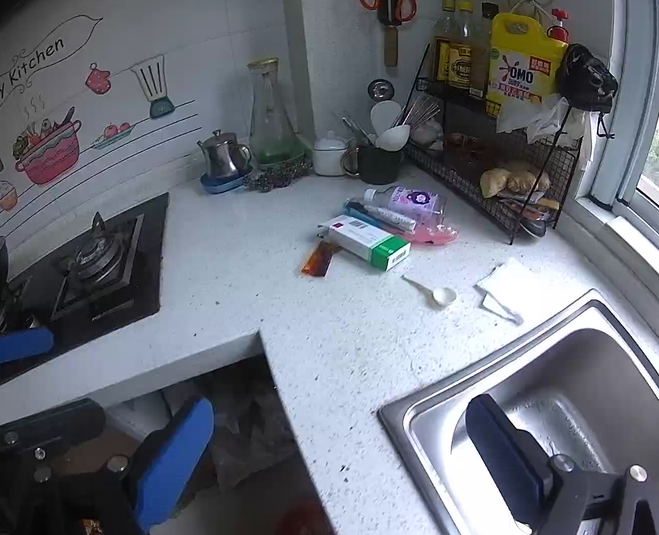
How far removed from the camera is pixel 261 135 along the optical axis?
63.6 centimetres

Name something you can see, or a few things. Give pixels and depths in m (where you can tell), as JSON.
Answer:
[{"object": "black gas hob", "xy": [100, 267], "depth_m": 0.454}, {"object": "white plastic spoon", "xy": [432, 291], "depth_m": 0.375}, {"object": "crumpled white tissue", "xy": [501, 287], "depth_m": 0.368}, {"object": "orange sauce packet", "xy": [319, 259], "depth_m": 0.428}, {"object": "steel sink", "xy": [567, 393], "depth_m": 0.372}, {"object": "wire rack", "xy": [493, 161]}]

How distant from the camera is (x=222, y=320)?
1.213ft

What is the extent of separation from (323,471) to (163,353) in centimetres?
24.5

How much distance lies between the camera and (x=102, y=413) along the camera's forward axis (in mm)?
89

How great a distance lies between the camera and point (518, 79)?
0.35 metres

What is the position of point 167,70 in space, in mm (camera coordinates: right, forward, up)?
(-369, 526, 464)

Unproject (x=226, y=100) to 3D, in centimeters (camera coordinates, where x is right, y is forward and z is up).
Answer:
(-24.8, 63.4, 40.8)

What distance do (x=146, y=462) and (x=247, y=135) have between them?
0.78 metres

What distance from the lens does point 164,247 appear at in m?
0.50

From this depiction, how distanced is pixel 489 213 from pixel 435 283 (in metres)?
0.23

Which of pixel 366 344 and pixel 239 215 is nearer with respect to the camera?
pixel 366 344

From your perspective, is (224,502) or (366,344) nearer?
(366,344)

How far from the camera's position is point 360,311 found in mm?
363

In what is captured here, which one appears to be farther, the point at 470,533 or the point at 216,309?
the point at 216,309

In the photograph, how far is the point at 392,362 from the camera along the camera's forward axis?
309 mm

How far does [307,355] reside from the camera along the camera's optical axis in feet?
1.06

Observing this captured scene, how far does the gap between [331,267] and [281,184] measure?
0.27 meters
